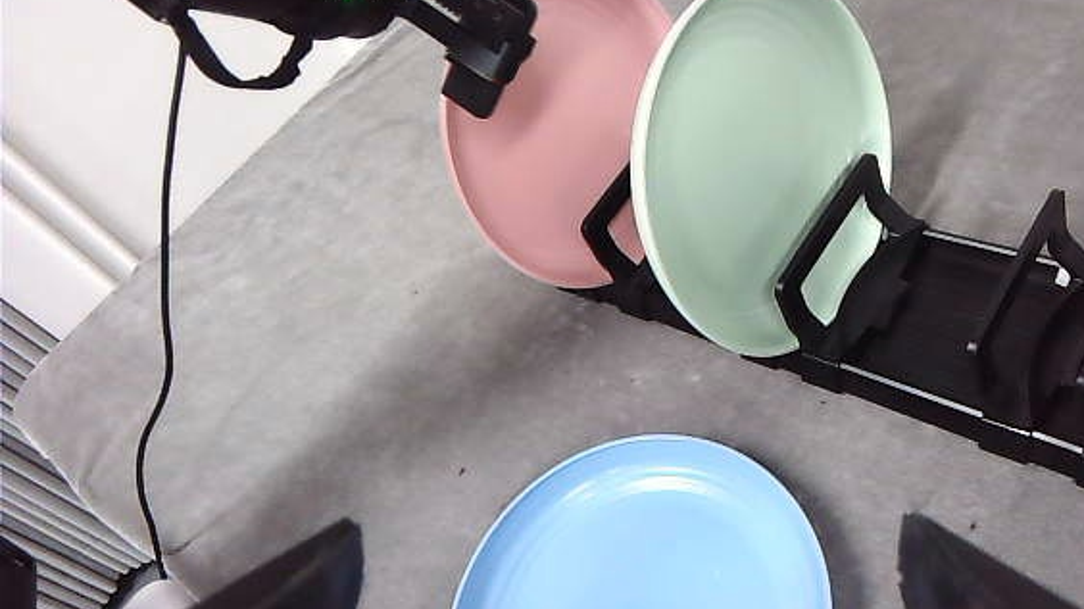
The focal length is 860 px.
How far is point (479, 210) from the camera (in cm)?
51.3
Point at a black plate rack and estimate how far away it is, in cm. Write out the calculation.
Pixel: (1048, 383)
Edges: (972, 439), (1064, 200)
Apparent size = √((1064 - 972)² + (439 - 200)²) = 256 px
Physical size ≈ 12.5 cm
Distance from the camera = focal length × physical size / apparent size = 860 × 12.5 / 256 = 42.0 cm
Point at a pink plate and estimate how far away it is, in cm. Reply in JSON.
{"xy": [531, 168], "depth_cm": 54.7}
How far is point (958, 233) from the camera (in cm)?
52.5
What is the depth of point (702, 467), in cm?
46.2
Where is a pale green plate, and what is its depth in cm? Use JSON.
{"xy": [762, 98], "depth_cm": 46.6}
